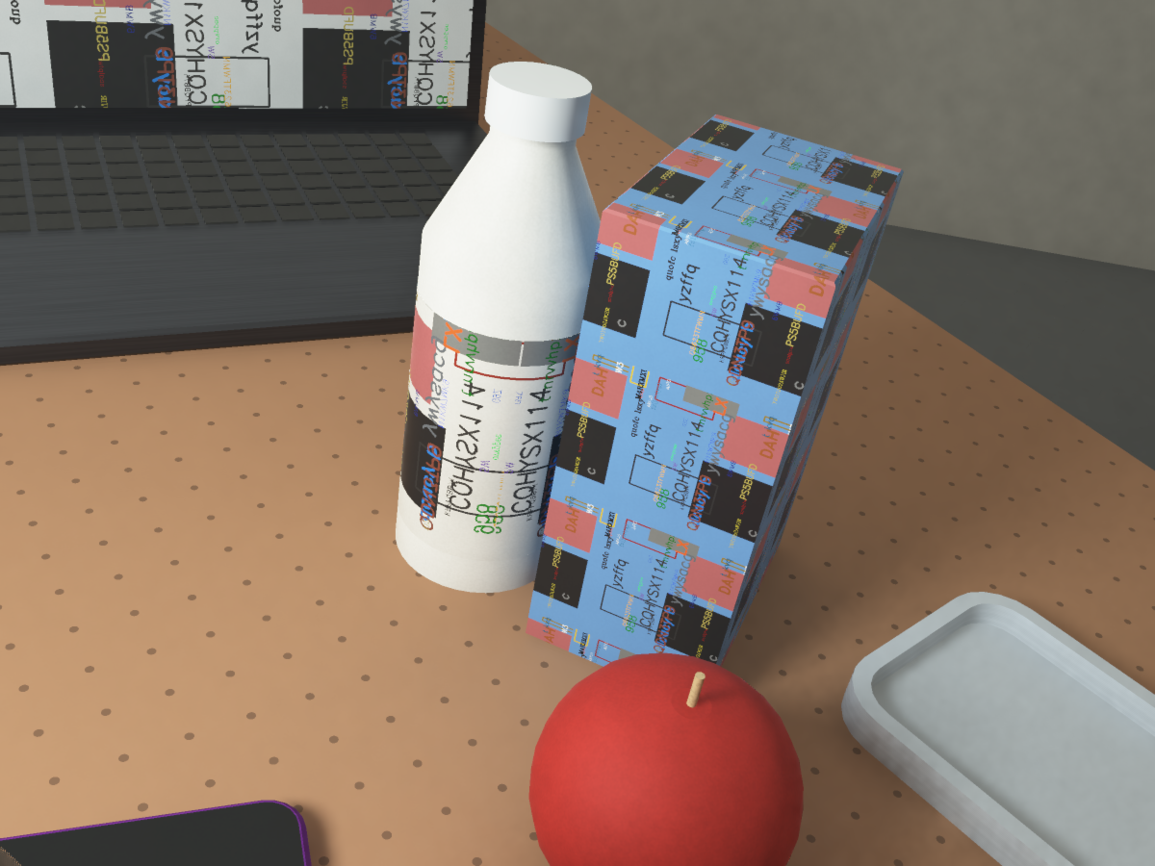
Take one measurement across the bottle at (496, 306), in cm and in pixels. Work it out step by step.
True size ≈ 17.9 cm
Edges: (446, 586), (541, 64)
Size in pixels = sqrt((541 - 446)^2 + (586 - 64)^2) = 531 px
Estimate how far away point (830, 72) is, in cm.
260.3
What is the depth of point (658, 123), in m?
2.691
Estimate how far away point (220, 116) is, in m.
0.688
